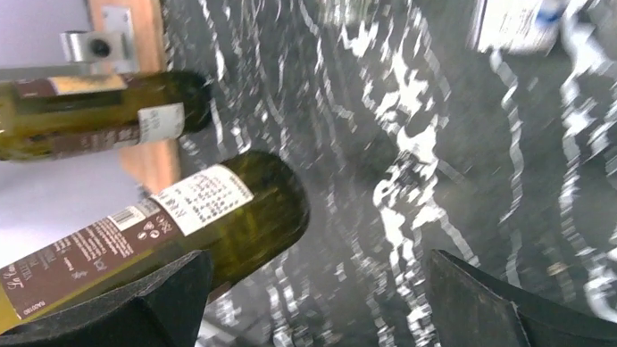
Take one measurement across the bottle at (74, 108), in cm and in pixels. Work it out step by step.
Real size ≈ 7.0 cm
Endpoints: (72, 77), (79, 154)
Size in the image = √((79 − 72)² + (154 − 77)²) = 77 px
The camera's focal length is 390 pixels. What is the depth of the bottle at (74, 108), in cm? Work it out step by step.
Distance = focal length × real size / size in the image = 390 × 7.0 / 77 = 35.5 cm
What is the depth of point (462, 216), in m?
0.251
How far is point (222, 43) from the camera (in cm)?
38.6
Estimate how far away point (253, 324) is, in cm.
52.6
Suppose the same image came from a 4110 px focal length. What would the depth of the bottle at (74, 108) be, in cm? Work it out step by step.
Distance = focal length × real size / size in the image = 4110 × 7.0 / 77 = 373.6 cm
